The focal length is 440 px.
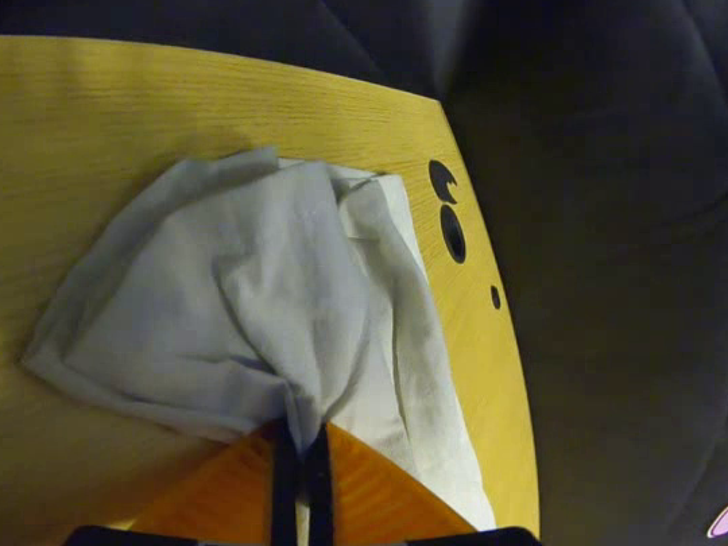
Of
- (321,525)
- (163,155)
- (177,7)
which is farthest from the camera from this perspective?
(177,7)

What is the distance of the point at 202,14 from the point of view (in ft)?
1.03

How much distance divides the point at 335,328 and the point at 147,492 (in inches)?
3.72

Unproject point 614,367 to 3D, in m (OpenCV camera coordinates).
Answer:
(0.284, 0.124, 0.419)

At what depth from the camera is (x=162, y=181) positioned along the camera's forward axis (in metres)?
0.12

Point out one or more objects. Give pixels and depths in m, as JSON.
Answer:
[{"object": "white trousers", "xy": [251, 301], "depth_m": 0.134}]

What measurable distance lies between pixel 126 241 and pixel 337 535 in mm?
101

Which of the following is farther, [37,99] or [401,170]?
[401,170]

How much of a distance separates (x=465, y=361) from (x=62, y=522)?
0.30 m

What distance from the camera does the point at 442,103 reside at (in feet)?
1.53

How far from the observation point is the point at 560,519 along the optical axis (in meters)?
0.51

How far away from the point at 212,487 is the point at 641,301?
431 millimetres

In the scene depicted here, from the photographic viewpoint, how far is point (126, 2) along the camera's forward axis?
26.9 centimetres

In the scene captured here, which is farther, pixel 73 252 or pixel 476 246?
pixel 476 246

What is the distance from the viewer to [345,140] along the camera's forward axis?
247 mm

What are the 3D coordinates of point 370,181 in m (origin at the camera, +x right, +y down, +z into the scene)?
(0.004, -0.055, 0.223)

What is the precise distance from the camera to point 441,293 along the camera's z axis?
0.31 metres

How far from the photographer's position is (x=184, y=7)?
30.2 cm
